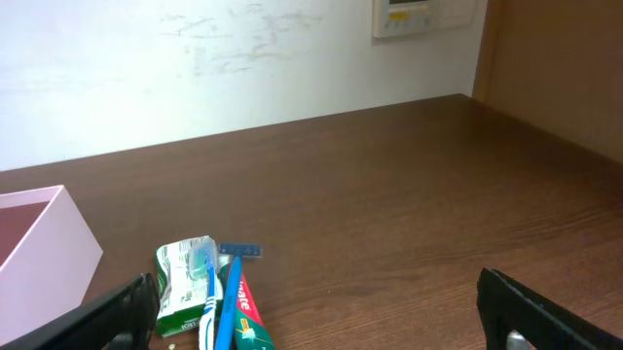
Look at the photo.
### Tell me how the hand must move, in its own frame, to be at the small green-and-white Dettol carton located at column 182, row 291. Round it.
left 0.11 meters, down 0.13 meters, forward 0.13 meters

